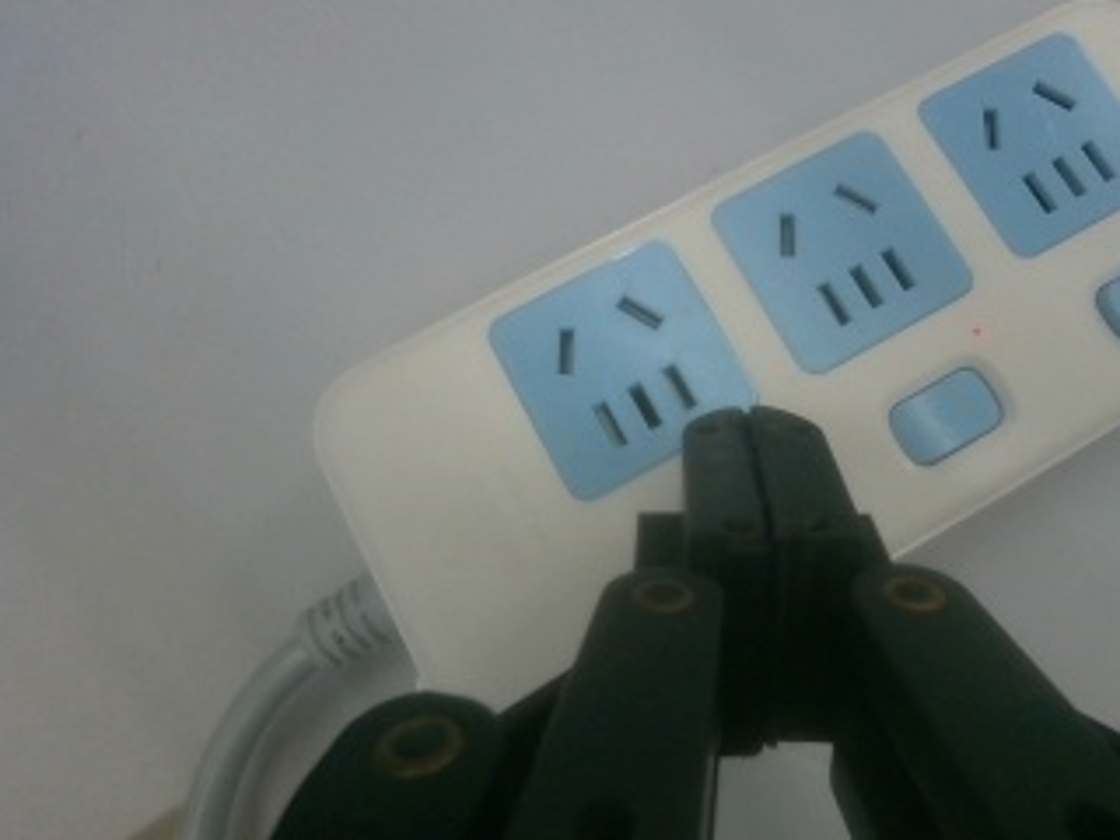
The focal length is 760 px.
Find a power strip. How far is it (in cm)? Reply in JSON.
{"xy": [953, 281], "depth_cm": 12.8}
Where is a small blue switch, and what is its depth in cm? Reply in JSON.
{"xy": [950, 411], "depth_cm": 12.4}
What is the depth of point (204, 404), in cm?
15.3
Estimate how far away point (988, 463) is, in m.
0.123
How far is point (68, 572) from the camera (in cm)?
14.6
